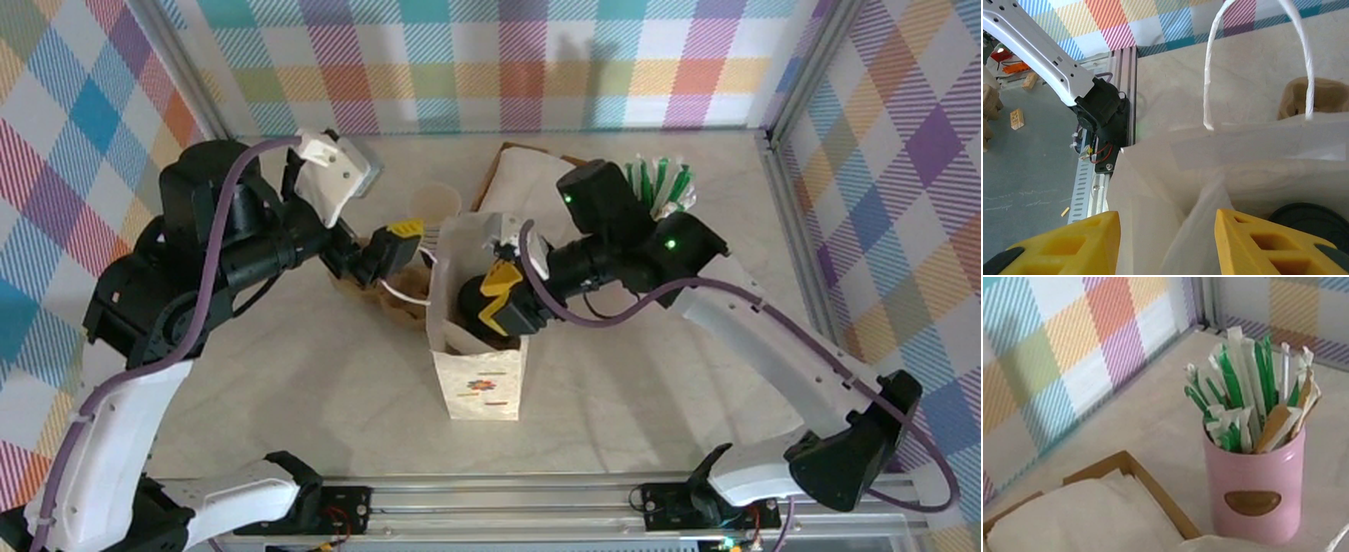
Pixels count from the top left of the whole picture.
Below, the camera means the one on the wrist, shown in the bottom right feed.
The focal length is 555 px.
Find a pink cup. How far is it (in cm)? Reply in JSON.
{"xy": [1255, 483], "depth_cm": 55.9}
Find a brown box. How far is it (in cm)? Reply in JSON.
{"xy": [1083, 546], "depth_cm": 63.0}
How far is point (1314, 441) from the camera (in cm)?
74.1
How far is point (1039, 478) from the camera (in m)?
0.809
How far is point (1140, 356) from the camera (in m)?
0.949
